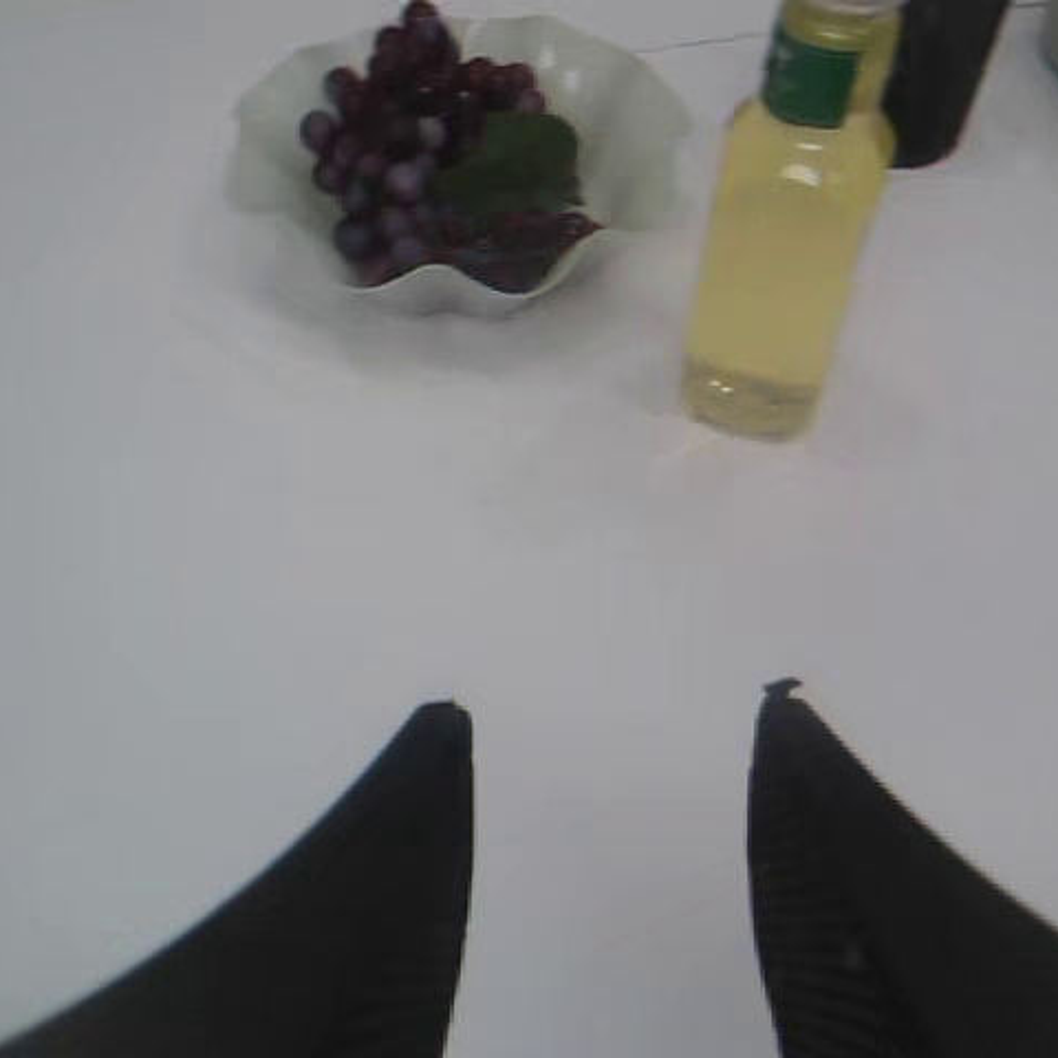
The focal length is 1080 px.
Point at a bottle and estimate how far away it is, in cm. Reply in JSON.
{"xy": [783, 263], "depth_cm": 39.7}
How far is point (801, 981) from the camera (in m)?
0.098
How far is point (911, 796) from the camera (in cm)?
36.7
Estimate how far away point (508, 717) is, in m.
0.383
